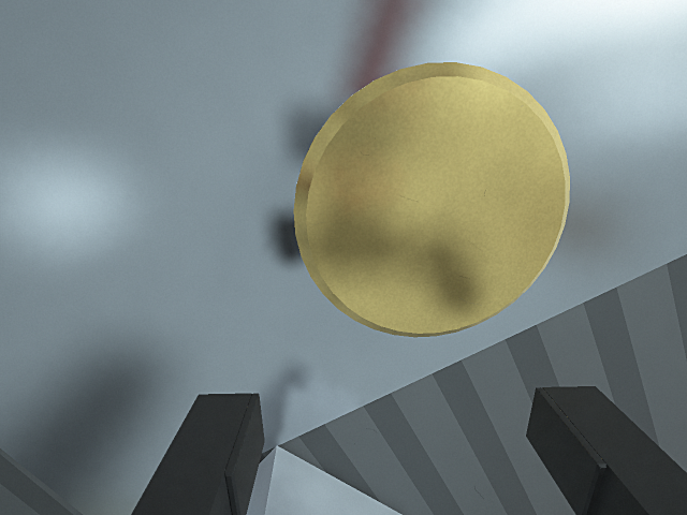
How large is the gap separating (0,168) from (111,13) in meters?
0.071

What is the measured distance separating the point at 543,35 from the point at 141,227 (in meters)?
0.163

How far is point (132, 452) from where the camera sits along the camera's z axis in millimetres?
171

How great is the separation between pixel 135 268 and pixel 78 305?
3.2 cm

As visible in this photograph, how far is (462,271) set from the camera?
0.106 metres

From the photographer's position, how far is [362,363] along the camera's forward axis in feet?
0.517

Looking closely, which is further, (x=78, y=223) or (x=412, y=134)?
(x=78, y=223)

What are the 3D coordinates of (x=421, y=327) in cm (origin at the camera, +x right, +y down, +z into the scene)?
(2.6, 2.3, 11.2)

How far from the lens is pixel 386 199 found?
0.097 meters

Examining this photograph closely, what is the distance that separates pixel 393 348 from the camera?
15.5cm

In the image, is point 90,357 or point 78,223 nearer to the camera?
point 78,223

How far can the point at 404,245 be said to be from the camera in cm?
10.2

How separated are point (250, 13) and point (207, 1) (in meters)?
0.014

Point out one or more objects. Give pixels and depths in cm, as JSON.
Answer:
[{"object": "can", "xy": [432, 200], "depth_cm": 9.8}]

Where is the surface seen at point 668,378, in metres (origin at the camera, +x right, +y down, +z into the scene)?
(0.162, 0.060, 0.168)

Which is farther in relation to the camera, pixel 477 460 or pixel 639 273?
pixel 477 460

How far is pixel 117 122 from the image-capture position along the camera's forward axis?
0.120m

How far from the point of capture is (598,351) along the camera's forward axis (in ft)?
0.528
